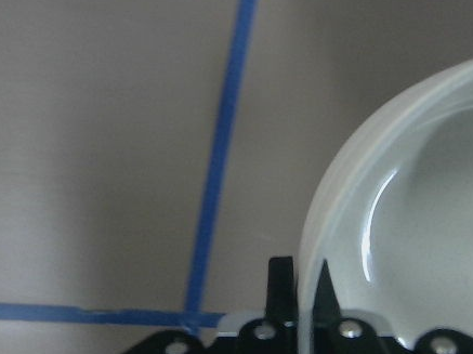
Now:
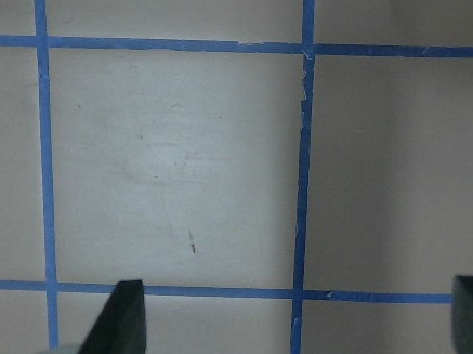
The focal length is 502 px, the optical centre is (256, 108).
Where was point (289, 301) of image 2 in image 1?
out of view
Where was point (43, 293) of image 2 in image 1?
out of view
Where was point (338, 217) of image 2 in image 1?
out of view
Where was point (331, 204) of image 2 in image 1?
out of view
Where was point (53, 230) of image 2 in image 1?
out of view
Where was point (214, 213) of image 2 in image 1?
out of view
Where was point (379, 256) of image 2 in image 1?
out of view
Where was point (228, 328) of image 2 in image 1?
out of view
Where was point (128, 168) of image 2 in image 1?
out of view
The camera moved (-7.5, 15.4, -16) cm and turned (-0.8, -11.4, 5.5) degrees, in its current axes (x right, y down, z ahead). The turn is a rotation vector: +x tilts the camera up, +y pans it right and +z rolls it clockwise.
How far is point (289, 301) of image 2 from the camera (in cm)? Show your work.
In image 1: out of view, so can't triangulate
Estimated depth: about 49.3 cm
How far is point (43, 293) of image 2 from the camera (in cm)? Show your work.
In image 1: out of view, so can't triangulate
Estimated depth: about 49.4 cm
